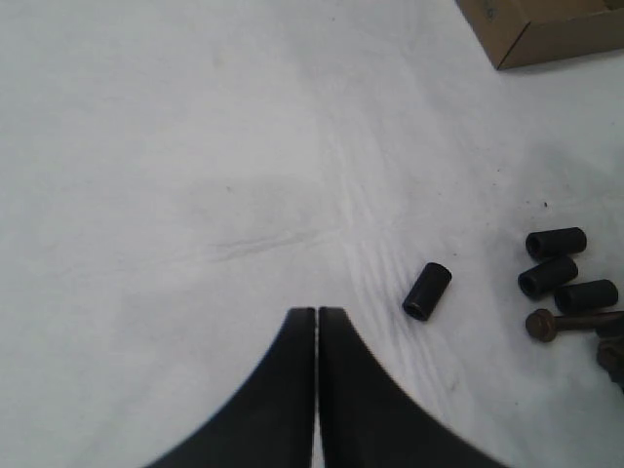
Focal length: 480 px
[request] Check: pixel (138, 264) nearer than 40 cm to camera? Return a boolean.
[reply] True
[request] I need the actual distance from the lone sleeve at pixel (427, 291) to pixel (257, 65), not the on-screen one. Tell me briefly.
[reply] approx 21.0 cm
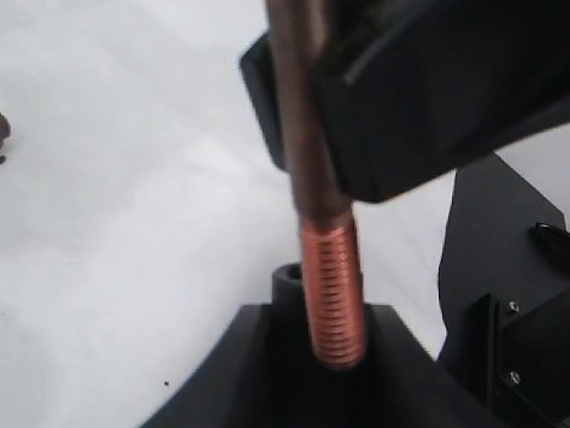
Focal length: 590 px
[request] Check: the black sleeve at pixel (312, 423) nearer than 20 cm to camera? Return a boolean.
[reply] True
[request] I need the actual distance from the black sleeve at pixel (312, 423) to pixel (495, 359), not the on-screen one. Tell me briefly.
[reply] approx 30.2 cm
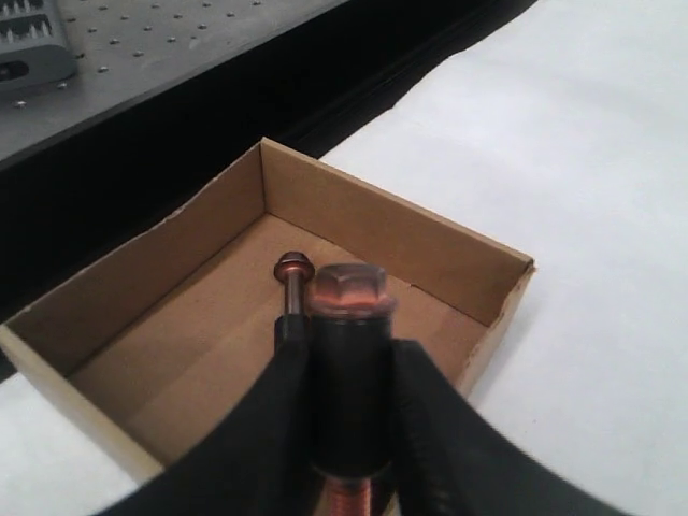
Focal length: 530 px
[request] Check: the cardboard box at pixel (400, 220) nearer than 41 cm to camera? Return a boolean.
[reply] True
[request] I need the actual distance from the cardboard box at pixel (400, 220) to pixel (95, 445), not the on-screen one. Tell me briefly.
[reply] approx 15.5 cm
